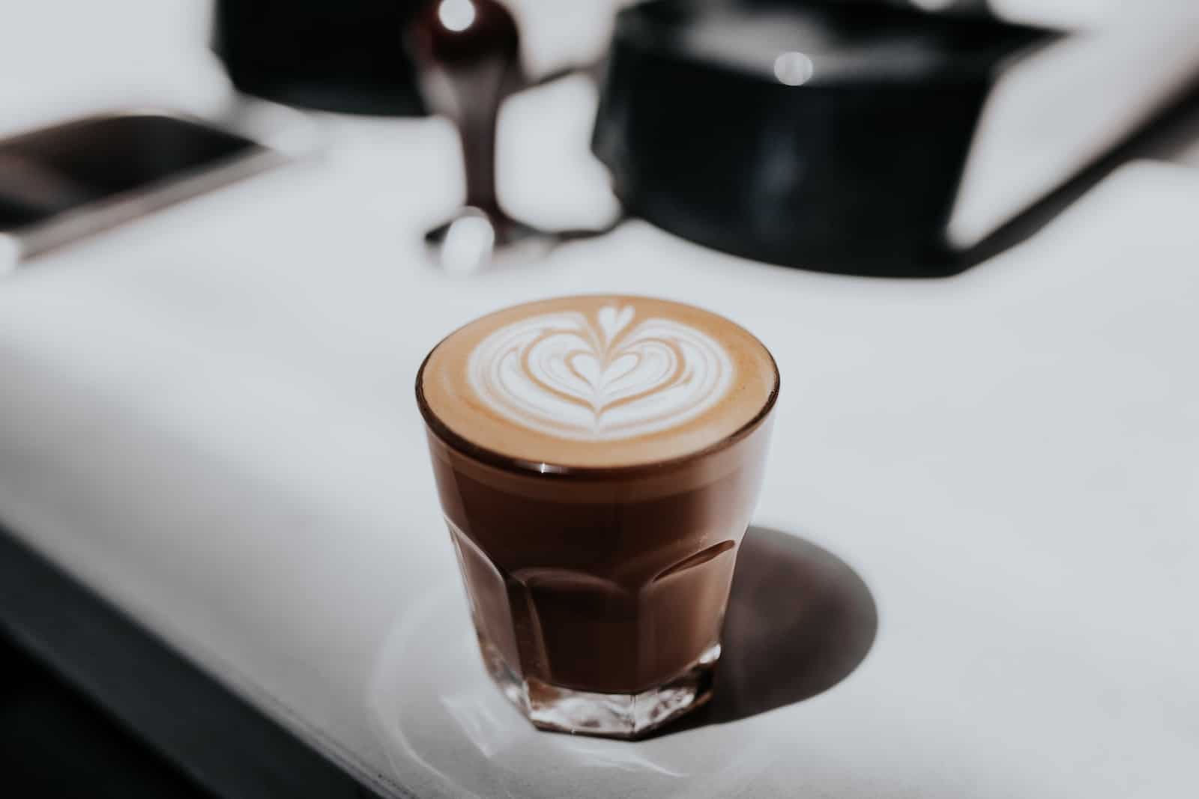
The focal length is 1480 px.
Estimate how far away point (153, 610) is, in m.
0.362
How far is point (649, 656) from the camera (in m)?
0.328
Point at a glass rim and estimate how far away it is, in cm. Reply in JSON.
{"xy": [581, 469], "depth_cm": 28.8}
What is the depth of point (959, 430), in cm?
43.1
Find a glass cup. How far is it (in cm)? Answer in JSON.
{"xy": [599, 571], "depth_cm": 30.8}
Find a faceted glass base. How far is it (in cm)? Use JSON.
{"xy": [603, 705], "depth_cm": 33.3}
